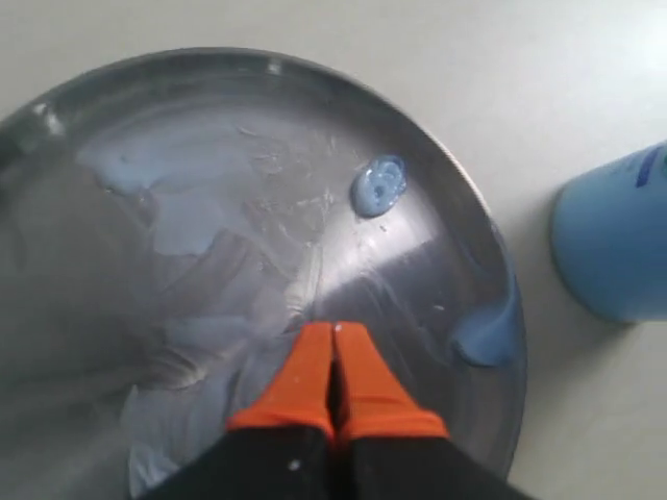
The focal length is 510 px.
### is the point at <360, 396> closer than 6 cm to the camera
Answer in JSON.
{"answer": false}

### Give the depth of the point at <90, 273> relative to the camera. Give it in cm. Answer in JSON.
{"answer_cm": 21.1}

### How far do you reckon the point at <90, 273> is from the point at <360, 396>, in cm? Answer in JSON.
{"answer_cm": 16.3}

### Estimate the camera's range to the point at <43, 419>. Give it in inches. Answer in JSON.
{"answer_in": 7.7}

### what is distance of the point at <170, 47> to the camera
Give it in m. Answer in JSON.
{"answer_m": 0.244}

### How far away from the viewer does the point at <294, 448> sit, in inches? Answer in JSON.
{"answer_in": 2.7}

